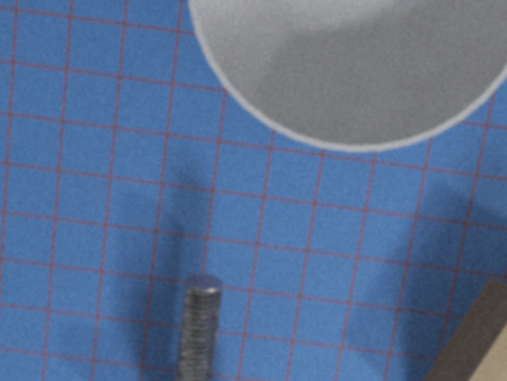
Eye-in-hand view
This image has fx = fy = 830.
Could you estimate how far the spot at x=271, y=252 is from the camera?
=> roughly 450 mm
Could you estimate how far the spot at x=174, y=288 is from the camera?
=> roughly 459 mm
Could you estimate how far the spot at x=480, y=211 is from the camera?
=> roughly 440 mm
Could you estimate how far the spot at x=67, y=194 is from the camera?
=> roughly 442 mm
